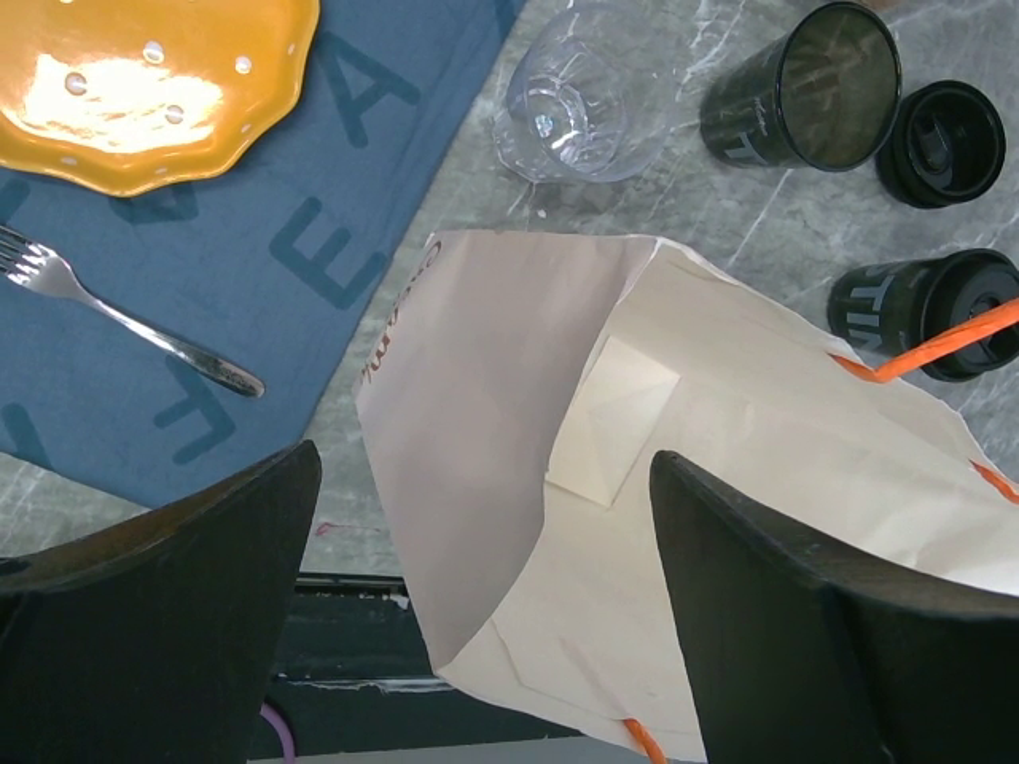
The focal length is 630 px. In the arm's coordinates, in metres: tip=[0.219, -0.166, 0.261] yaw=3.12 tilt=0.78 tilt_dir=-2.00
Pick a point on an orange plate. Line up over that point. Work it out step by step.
Orange plate: at (132, 96)
Going straight down, the gripper lands at: (353, 344)
Gap right in the picture ≈ -0.107 m
Gap up in the picture ≈ 0.131 m
Picture right, in the arm's axes = (cos(yaw), sin(yaw)) = (cos(3.12), sin(3.12)) = (-1.000, 0.022)
Picture up, in the arm's axes = (-sin(yaw), cos(yaw)) = (-0.022, -1.000)
Move = gap right · picture right + gap up · picture up = -0.107 · (-1.000, 0.022) + 0.131 · (-0.022, -1.000) = (0.104, -0.133) m
Goal = tip + move = (0.219, -0.166) + (0.104, -0.133) = (0.323, -0.299) m
Distance to move = √(0.104² + (-0.133)²) = 0.169 m
Lined up before moving (within 0.02 m)? 0.169 ≥ 0.02, so no
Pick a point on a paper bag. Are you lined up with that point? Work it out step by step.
Paper bag: at (538, 362)
Going straight down, the gripper lands at: (353, 344)
Gap right in the picture ≈ 0.023 m
Gap up in the picture ≈ 0.019 m (measured in the arm's xy plane; from this camera angle, the point appears below the landing spot)
Picture right, in the arm's axes = (cos(yaw), sin(yaw)) = (cos(3.12), sin(3.12)) = (-1.000, 0.022)
Picture up, in the arm's axes = (-sin(yaw), cos(yaw)) = (-0.022, -1.000)
Move = gap right · picture right + gap up · picture up = 0.023 · (-1.000, 0.022) + 0.019 · (-0.022, -1.000) = (-0.023, -0.018) m
Goal = tip + move = (0.219, -0.166) + (-0.023, -0.018) = (0.196, -0.184) m
Distance to move = √((-0.023)² + (-0.018)²) = 0.029 m
Lined up (within 0.02 m)? 0.029 ≥ 0.02, so no
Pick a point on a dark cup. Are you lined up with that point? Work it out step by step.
Dark cup: at (812, 102)
Going straight down, the gripper lands at: (353, 344)
Gap right in the picture ≈ 0.293 m
Gap up in the picture ≈ 0.156 m
Picture right, in the arm's axes = (cos(yaw), sin(yaw)) = (cos(3.12), sin(3.12)) = (-1.000, 0.022)
Picture up, in the arm's axes = (-sin(yaw), cos(yaw)) = (-0.022, -1.000)
Move = gap right · picture right + gap up · picture up = 0.293 · (-1.000, 0.022) + 0.156 · (-0.022, -1.000) = (-0.296, -0.150) m
Goal = tip + move = (0.219, -0.166) + (-0.296, -0.150) = (-0.077, -0.316) m
Distance to move = √((-0.296)² + (-0.150)²) = 0.332 m
Lined up (within 0.02 m)? 0.332 ≥ 0.02, so no
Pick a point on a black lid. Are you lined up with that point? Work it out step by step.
Black lid: at (978, 279)
Going straight down, the gripper lands at: (353, 344)
Gap right in the picture ≈ 0.373 m
Gap up in the picture ≈ 0.043 m
Picture right, in the arm's axes = (cos(yaw), sin(yaw)) = (cos(3.12), sin(3.12)) = (-1.000, 0.022)
Picture up, in the arm's axes = (-sin(yaw), cos(yaw)) = (-0.022, -1.000)
Move = gap right · picture right + gap up · picture up = 0.373 · (-1.000, 0.022) + 0.043 · (-0.022, -1.000) = (-0.374, -0.035) m
Goal = tip + move = (0.219, -0.166) + (-0.374, -0.035) = (-0.155, -0.201) m
Distance to move = √((-0.374)² + (-0.035)²) = 0.376 m
Lined up (within 0.02 m)? 0.376 ≥ 0.02, so no
